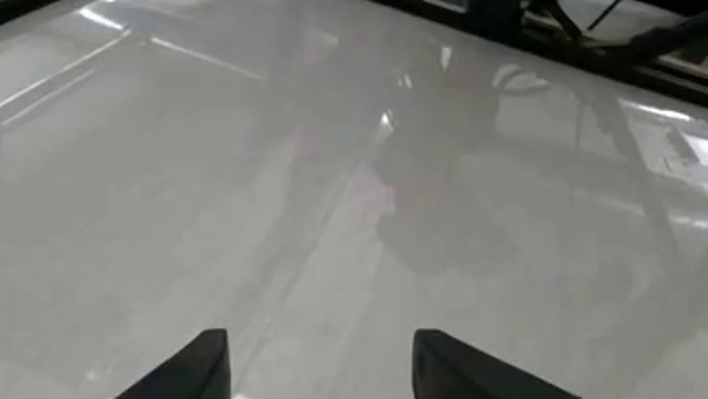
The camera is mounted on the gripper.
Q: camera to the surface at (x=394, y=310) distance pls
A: Approximately 33.6 centimeters
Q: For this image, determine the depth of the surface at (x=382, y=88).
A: Approximately 56.4 centimeters
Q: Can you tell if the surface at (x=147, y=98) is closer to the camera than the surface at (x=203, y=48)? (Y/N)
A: Y
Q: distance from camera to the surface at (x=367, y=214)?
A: Approximately 40.0 centimeters
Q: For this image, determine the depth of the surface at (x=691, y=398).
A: Approximately 34.4 centimeters
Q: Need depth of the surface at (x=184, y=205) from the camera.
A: Approximately 35.7 centimeters
